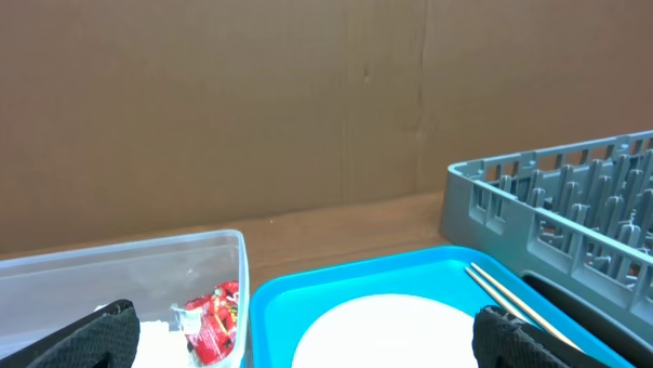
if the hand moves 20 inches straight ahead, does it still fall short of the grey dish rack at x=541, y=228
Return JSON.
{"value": false}
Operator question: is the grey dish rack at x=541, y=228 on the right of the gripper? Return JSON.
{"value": true}
